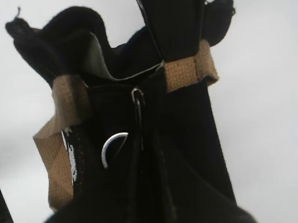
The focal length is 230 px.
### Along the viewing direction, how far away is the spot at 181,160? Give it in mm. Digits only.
89

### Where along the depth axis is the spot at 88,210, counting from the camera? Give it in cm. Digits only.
5.9

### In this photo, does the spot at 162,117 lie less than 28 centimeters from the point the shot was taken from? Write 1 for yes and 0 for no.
1

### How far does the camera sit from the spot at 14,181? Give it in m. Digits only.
0.292

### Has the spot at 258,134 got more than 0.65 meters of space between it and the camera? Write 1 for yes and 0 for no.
0

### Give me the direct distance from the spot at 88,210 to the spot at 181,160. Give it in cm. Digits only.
4.1

